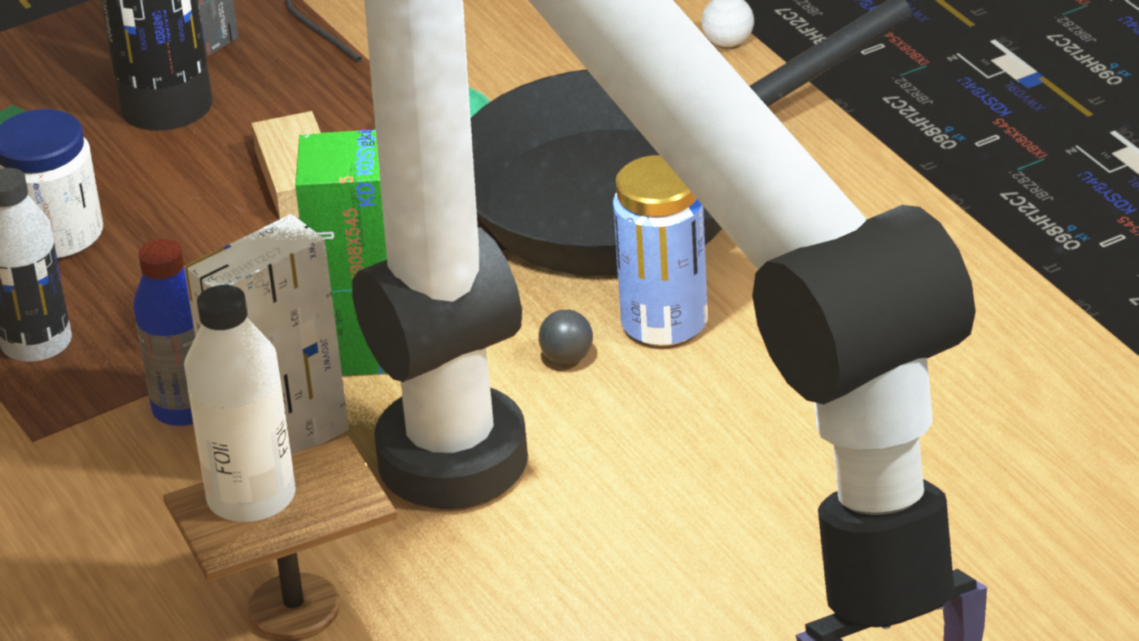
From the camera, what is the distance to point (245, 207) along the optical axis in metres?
2.55

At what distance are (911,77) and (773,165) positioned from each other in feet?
7.66

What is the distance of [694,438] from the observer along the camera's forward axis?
2.29 meters

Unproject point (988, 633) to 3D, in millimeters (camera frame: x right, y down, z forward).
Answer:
(271, 202, 2116)

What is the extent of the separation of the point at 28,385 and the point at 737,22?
666 millimetres

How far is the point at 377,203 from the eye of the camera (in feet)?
7.47

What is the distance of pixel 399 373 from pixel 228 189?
0.43m

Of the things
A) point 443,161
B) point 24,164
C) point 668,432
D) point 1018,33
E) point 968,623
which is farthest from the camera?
point 1018,33

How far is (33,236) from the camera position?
234.7 cm

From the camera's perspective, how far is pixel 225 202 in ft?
8.37

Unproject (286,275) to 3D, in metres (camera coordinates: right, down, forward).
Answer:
(-0.191, -0.031, 2.211)

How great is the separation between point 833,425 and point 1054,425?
1.948 feet

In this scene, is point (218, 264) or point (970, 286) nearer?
point (970, 286)

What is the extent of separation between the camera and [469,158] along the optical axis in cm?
211.1

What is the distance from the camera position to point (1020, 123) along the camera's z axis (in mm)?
3942

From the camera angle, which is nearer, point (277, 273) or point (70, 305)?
point (277, 273)

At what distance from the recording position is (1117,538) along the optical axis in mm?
2182
